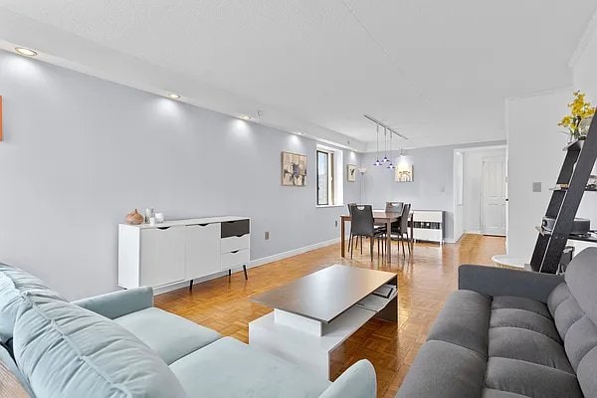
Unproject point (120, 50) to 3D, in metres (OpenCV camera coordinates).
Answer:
(-1.56, -1.31, 2.70)

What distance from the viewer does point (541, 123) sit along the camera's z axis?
3.66 m

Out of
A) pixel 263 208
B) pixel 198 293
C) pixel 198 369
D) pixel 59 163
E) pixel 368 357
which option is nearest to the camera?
pixel 198 369

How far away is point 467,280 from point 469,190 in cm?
682

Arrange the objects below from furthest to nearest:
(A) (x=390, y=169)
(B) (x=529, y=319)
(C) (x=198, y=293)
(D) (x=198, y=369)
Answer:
1. (A) (x=390, y=169)
2. (C) (x=198, y=293)
3. (B) (x=529, y=319)
4. (D) (x=198, y=369)

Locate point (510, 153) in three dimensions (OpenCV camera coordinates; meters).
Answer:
(2.62, -0.56, 3.78)

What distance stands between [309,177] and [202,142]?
2492 millimetres

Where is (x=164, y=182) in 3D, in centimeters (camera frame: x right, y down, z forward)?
(-148, -18, 338)

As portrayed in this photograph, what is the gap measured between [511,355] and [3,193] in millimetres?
3320

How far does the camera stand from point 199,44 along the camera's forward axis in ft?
8.36

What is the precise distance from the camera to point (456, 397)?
95 centimetres

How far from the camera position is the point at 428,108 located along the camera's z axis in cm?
449

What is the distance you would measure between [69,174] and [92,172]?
179 millimetres

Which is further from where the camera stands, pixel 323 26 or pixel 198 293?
pixel 198 293

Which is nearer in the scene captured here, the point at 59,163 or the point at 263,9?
the point at 263,9

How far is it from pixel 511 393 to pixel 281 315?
1.21 meters

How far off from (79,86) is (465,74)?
3.71 m

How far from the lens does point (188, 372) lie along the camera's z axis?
117 cm

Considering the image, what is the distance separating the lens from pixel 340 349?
2119mm

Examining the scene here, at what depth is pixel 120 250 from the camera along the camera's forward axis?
9.66 ft

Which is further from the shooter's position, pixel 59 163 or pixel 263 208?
pixel 263 208

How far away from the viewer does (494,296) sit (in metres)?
1.96

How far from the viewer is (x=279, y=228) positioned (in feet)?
16.5
